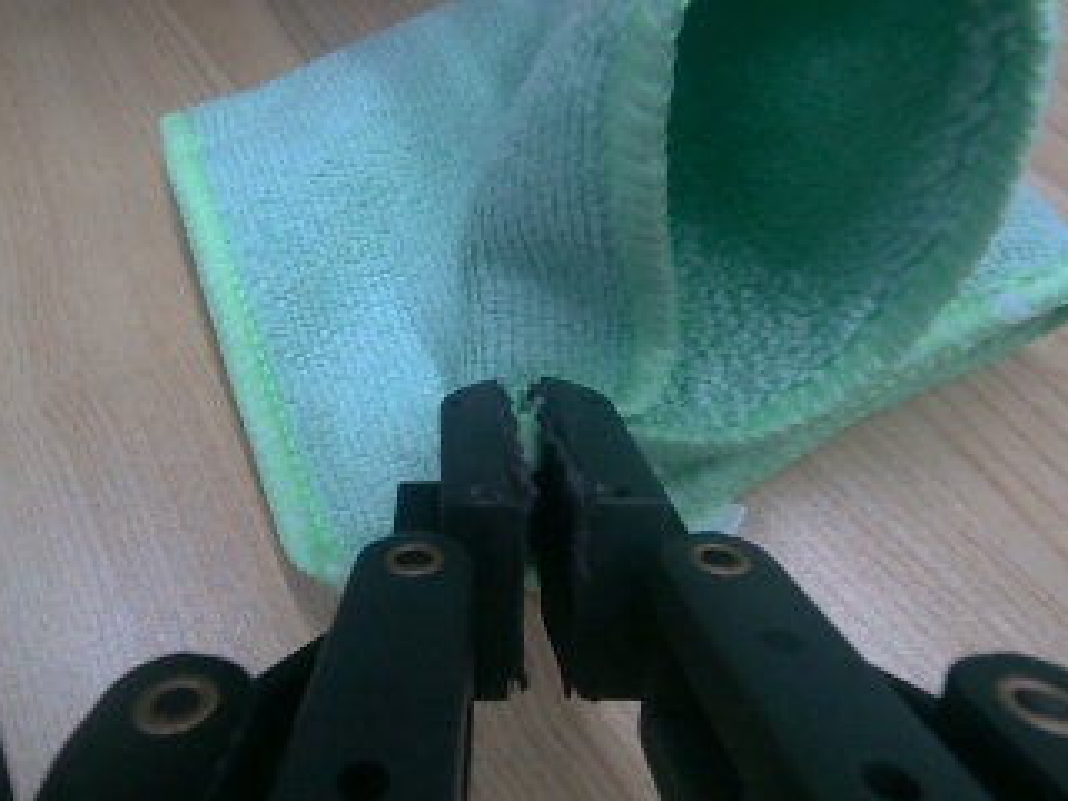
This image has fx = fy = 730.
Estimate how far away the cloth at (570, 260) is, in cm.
11.1
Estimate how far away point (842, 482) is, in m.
0.118
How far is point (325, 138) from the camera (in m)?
0.163
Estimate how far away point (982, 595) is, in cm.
10.9
